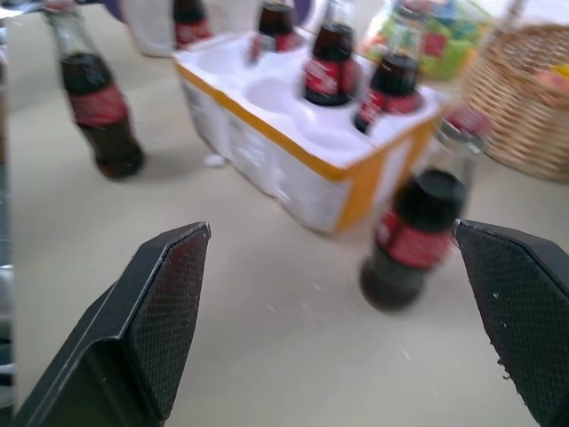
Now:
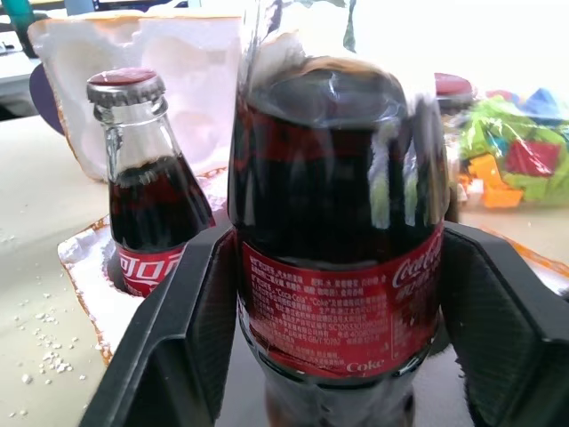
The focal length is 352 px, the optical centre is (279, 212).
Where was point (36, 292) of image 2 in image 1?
hidden
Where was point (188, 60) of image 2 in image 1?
out of view
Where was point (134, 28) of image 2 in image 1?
out of view
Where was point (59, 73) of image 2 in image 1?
out of view
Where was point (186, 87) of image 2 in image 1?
out of view
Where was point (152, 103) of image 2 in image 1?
out of view
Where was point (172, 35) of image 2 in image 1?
out of view
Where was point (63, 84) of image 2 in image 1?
out of view
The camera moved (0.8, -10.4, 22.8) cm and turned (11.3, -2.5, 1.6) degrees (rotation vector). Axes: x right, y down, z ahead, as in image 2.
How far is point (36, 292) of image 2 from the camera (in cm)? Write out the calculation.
In image 1: hidden, so can't triangulate
Depth: about 27.7 cm
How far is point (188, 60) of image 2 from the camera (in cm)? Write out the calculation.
In image 1: out of view, so can't triangulate
Depth: about 34.8 cm
